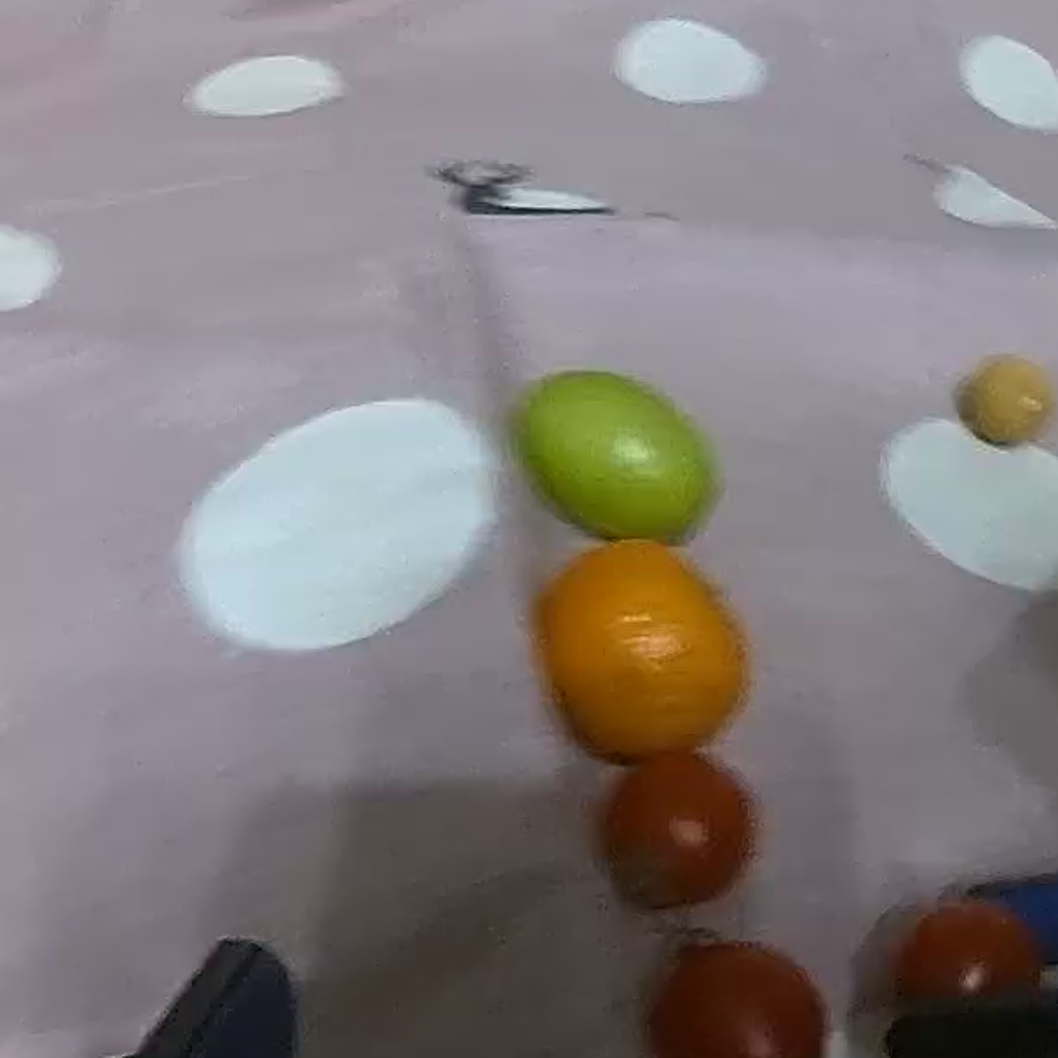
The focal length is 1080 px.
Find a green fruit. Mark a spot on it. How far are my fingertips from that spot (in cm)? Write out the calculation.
Where the fingertips would meet: at (682, 932), depth ≈ 13.1 cm
Green fruit: at (610, 450), depth ≈ 24.1 cm
Forward = object depth − fingertip depth = 24.1 − 13.1 = 11.0 cm
Right of the fingertips ≈ -1.7 cm
Down from the fingertips ≈ -8.1 cm
Straight-line distance = √(forward² + right² + down²) = √(11.0² + (-1.7)² + (-8.1)²) = 13.8 cm
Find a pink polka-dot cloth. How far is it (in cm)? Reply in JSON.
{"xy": [0, 560], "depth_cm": 20.9}
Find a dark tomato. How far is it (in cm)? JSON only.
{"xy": [738, 1025], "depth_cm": 15.9}
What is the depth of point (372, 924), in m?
0.158
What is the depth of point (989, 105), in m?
0.525
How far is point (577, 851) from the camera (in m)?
0.167
